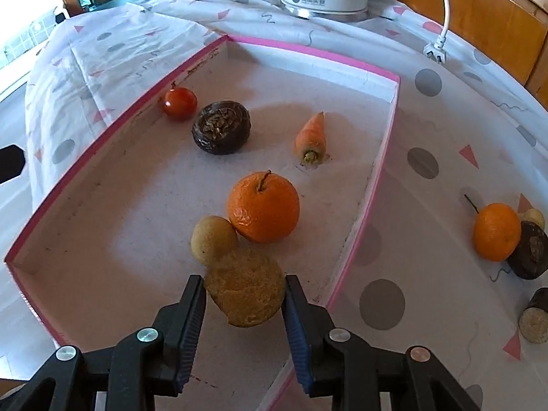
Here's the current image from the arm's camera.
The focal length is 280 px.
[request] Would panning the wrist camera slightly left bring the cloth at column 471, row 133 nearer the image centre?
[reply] No.
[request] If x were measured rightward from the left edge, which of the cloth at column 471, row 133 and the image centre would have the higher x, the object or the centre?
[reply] The object.
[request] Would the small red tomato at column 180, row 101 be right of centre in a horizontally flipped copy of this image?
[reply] Yes.
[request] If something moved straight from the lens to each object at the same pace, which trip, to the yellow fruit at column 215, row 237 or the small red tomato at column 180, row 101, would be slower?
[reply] The small red tomato.
